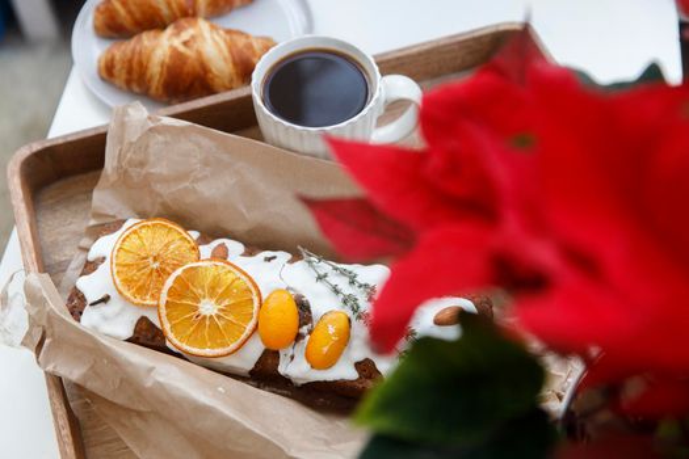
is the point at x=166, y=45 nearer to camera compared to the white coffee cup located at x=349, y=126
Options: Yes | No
No
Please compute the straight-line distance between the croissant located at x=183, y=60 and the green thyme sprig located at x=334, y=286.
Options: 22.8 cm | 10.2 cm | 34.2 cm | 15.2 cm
22.8 cm
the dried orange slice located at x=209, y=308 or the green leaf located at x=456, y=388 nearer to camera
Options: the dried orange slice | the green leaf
the green leaf
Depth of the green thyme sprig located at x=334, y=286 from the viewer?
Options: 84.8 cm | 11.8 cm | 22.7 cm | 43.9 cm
84.8 cm
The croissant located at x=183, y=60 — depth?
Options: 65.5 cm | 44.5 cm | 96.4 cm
96.4 cm
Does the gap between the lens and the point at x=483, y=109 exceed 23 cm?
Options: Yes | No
Yes
